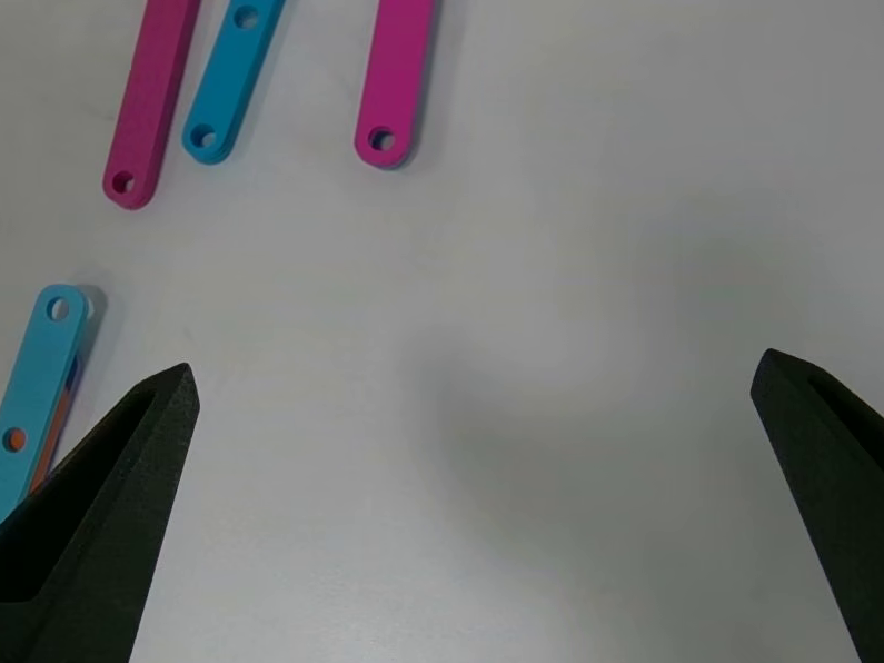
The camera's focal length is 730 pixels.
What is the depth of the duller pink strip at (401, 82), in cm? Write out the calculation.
True size ~ 2.1 cm
Edge pixels: (366, 76), (423, 86)
Size in the image = sqrt((423 - 366)**2 + (86 - 76)**2) = 58 px
Depth = focal length * true size / size in the image = 730 * 2.1 / 58 = 26.4 cm
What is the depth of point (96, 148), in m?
0.286
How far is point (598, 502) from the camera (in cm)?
23.8
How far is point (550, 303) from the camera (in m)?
0.250
